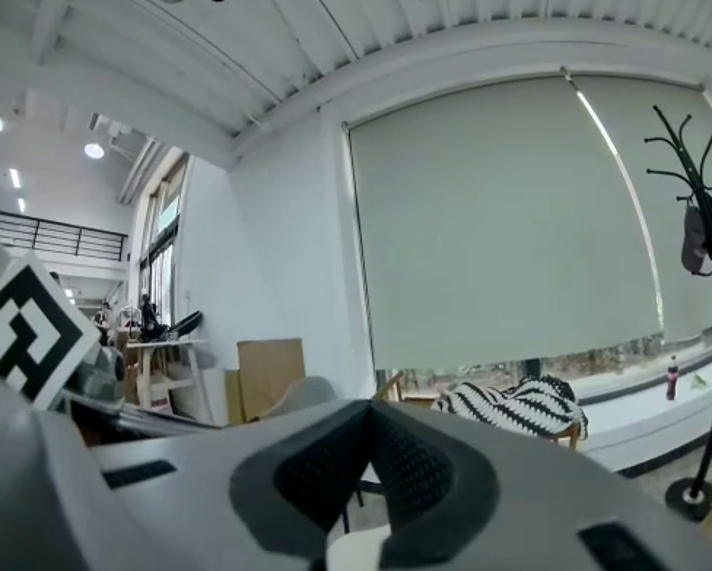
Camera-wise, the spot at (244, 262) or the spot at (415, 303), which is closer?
Closer: the spot at (415, 303)
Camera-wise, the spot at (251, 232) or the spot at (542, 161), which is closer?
Closer: the spot at (542, 161)
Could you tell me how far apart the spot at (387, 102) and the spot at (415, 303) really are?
About 1.46 meters apart.
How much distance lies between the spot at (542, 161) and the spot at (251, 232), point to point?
I'd say 2.06 meters.
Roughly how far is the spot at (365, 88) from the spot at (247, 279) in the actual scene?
Best guess: 1.72 meters.
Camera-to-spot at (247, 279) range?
Roughly 1.63 meters from the viewpoint.
